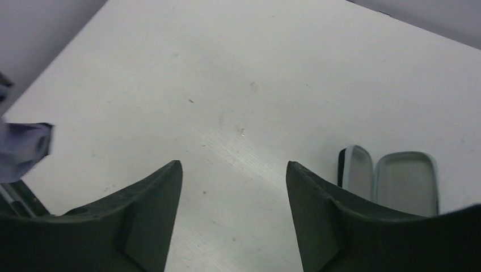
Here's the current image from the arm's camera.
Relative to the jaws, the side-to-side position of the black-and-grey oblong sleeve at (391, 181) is 23.4 centimeters to the right.
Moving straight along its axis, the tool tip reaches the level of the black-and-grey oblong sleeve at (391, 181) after 10.1 centimeters.
